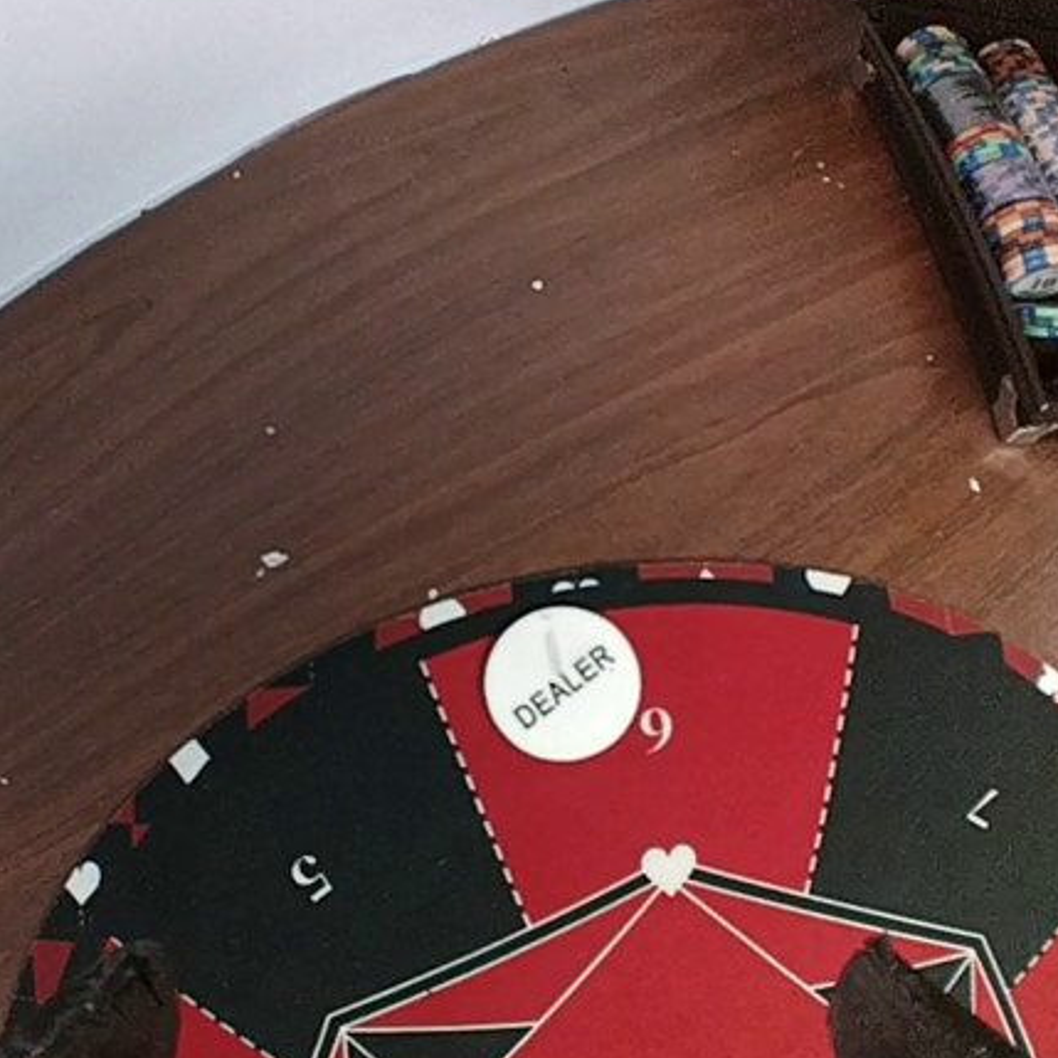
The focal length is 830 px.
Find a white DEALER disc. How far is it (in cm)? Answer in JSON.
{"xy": [565, 684], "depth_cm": 25.0}
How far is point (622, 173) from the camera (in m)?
0.310
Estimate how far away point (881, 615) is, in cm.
25.6
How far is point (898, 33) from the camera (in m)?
0.294
